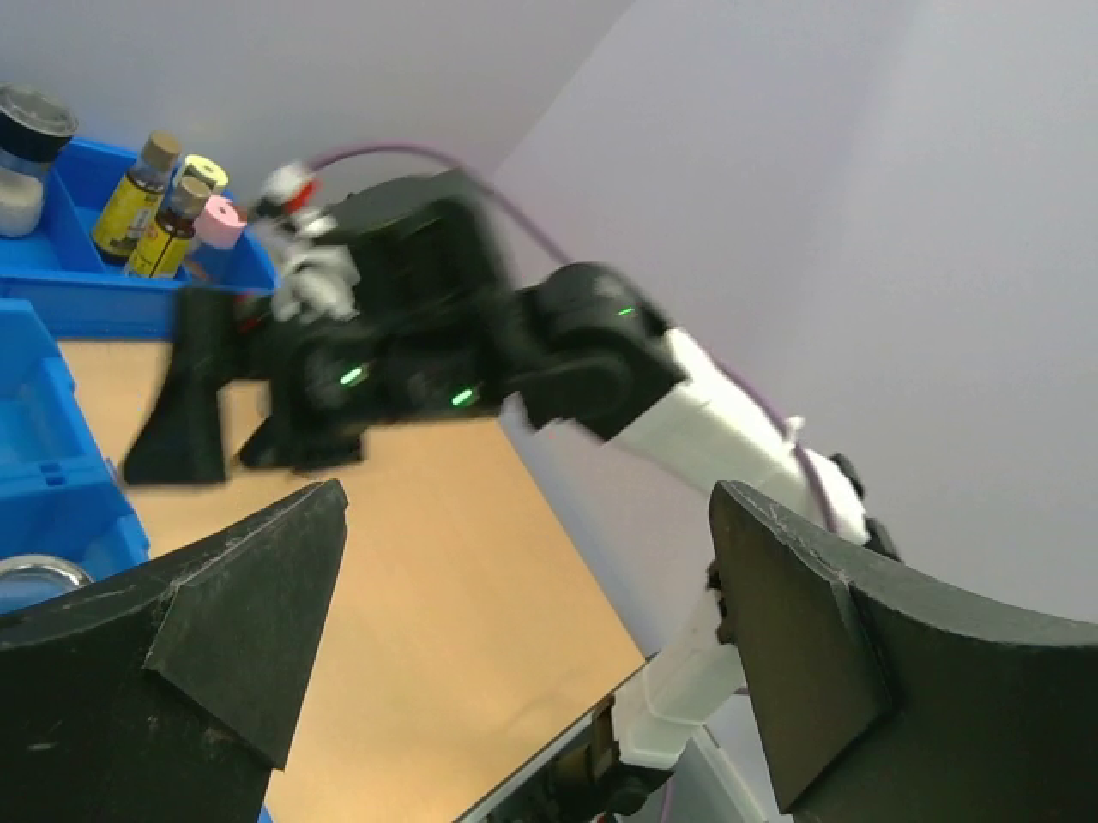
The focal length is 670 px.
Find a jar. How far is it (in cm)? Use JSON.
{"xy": [36, 124], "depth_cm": 56.3}
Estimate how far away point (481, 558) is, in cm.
81.0
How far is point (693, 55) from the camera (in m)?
0.851
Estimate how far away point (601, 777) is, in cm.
58.8
